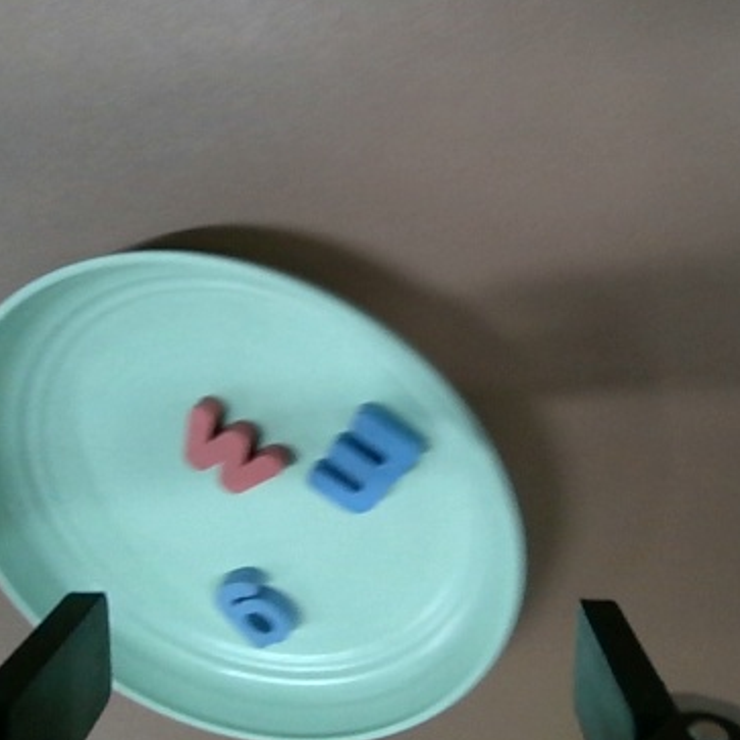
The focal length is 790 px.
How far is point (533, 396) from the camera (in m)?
0.244
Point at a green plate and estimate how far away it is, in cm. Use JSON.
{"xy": [82, 376], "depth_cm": 27.3}
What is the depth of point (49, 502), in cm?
29.9
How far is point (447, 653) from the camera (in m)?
0.275
